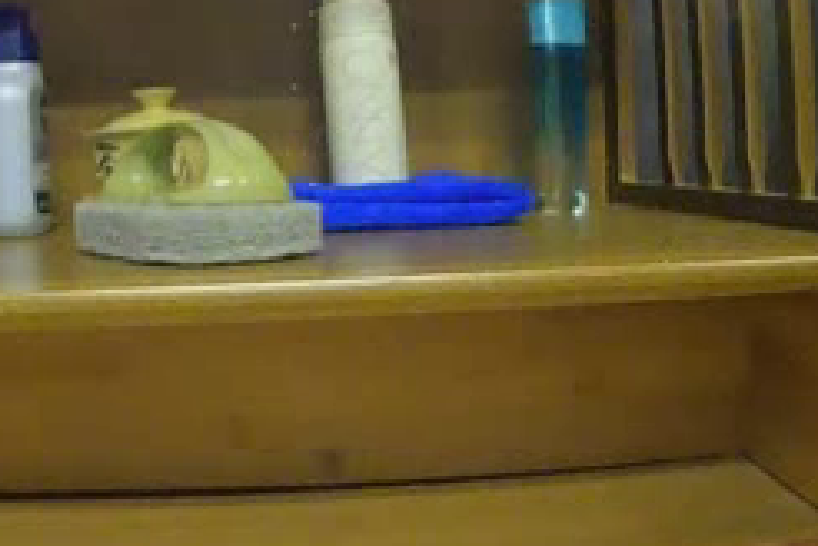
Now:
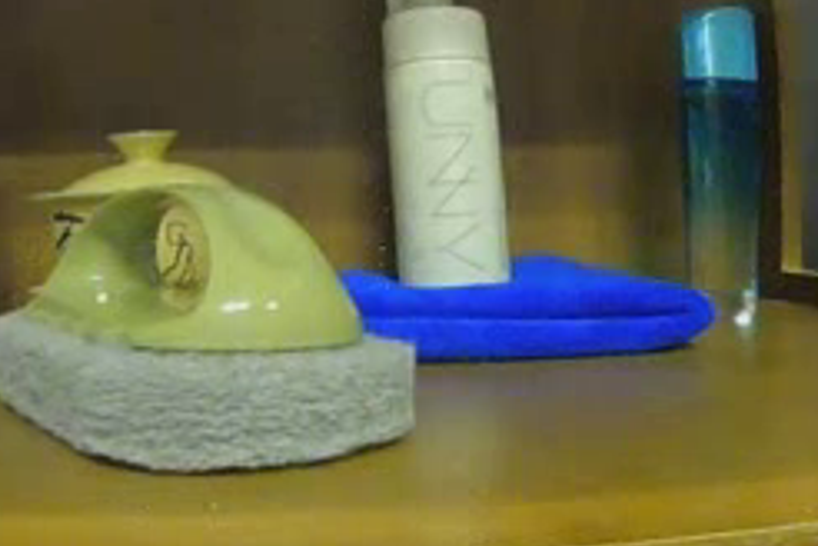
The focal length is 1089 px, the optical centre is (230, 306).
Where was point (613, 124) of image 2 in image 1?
[495, 74]
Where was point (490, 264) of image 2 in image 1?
[393, 173]
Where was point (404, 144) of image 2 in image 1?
[332, 93]
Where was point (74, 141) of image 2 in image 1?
[107, 95]
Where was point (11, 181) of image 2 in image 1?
[65, 123]
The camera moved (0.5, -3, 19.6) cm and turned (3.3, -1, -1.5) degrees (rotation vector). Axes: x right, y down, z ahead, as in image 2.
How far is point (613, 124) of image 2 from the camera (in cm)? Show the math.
Same point in image 1: (495, 74)
Lens distortion: too large to triangulate
Estimated depth ~ 50.3 cm
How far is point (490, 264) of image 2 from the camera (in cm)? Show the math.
Same point in image 1: (393, 173)
Lens distortion: too large to triangulate
Estimated depth ~ 41.4 cm
